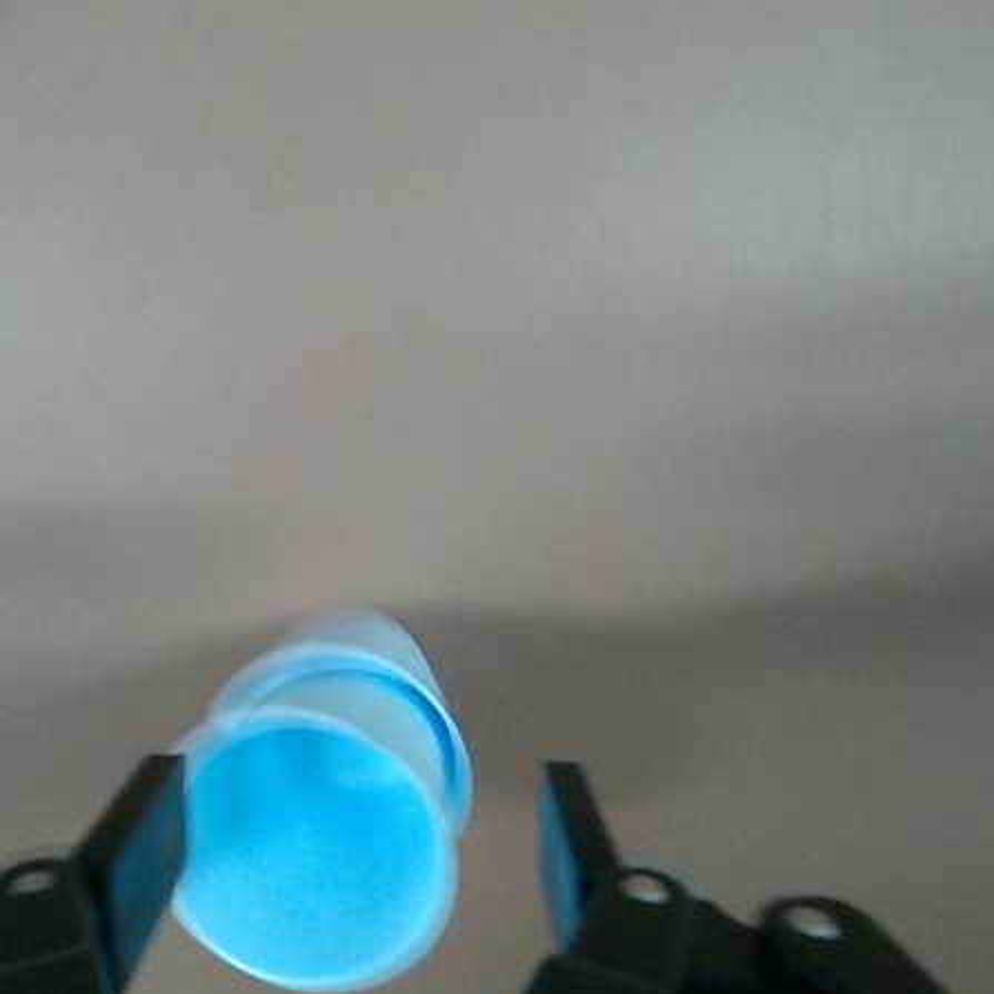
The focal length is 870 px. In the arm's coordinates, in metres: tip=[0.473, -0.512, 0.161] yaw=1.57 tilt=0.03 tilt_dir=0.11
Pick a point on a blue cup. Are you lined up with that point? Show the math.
Blue cup: pixel (325, 826)
Going straight down, the gripper lands at: (375, 720)
Offset right in the image ~ -0.012 m
Offset up in the image ~ -0.021 m
Image right, in the arm's axes = (cos(yaw), sin(yaw)) = (cos(1.57), sin(1.57)) = (0.001, 1.000)
Image up, in the arm's axes = (-sin(yaw), cos(yaw)) = (-1.000, 0.001)
Move = offset right * image right + offset up * image up = -0.012 * (0.001, 1.000) + (-0.021) * (-1.000, 0.001) = (0.021, -0.012) m
New position = tip + move = (0.473, -0.512) + (0.021, -0.012) = (0.494, -0.524) m
Length of the move = sqrt(0.021**2 + (-0.012)**2) = 0.024 m
Lined up (within 0.02 m)? 0.024 >= 0.02, so no
